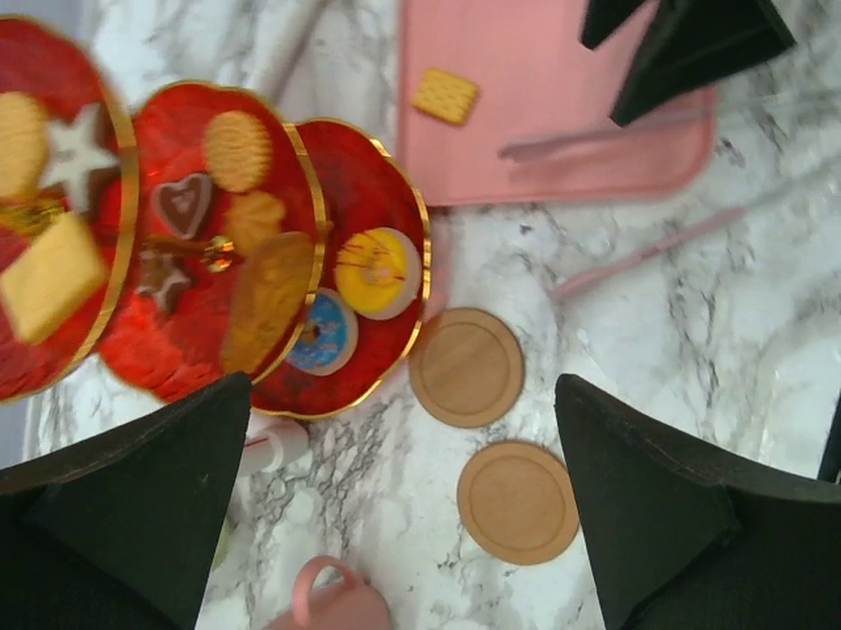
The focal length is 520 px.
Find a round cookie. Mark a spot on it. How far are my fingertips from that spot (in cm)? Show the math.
Where the fingertips would meet: at (401, 386), depth ≈ 14.9 cm
Round cookie: at (238, 143), depth ≈ 30.6 cm
Ahead = object depth - fingertip depth = 30.6 - 14.9 = 15.7 cm
Right of the fingertips ≈ -10.4 cm
Down from the fingertips ≈ -12.5 cm
Distance = sqrt(ahead^2 + right^2 + down^2) = sqrt(15.7^2 + (-10.4)^2 + (-12.5)^2) = 22.6 cm
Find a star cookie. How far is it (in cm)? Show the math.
Position in the image: (80, 167)
Opposite edges: (74, 211), (89, 104)
Span in pixels = sqrt((89 - 74)^2 + (211 - 104)^2) = 108 px
Real span ≈ 4.4 cm
Depth = focal length * real span / span in pixels = 520 * 4.4 / 108 = 21.2 cm
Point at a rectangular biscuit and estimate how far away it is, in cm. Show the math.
Position in the image: (444, 95)
Opposite edges: (436, 117), (454, 75)
Span in pixels = sqrt((454 - 436)^2 + (117 - 75)^2) = 46 px
Real span ≈ 3.4 cm
Depth = focal length * real span / span in pixels = 520 * 3.4 / 46 = 38.4 cm
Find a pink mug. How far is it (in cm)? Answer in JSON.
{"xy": [348, 604], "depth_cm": 38.3}
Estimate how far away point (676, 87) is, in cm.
24.1
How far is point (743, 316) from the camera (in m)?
0.33
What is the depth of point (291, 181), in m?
0.30
